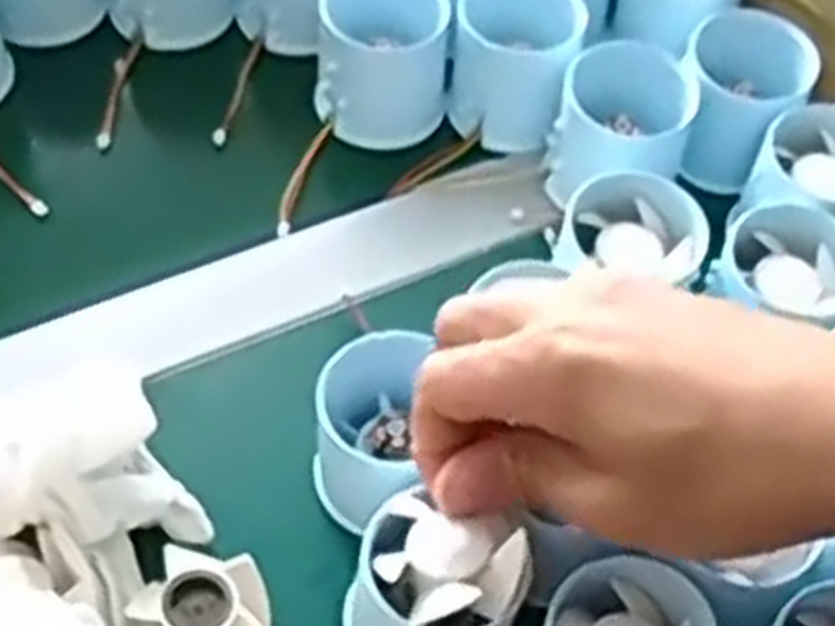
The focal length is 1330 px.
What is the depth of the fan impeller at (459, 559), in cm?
39.6
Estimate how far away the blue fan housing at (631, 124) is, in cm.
53.1
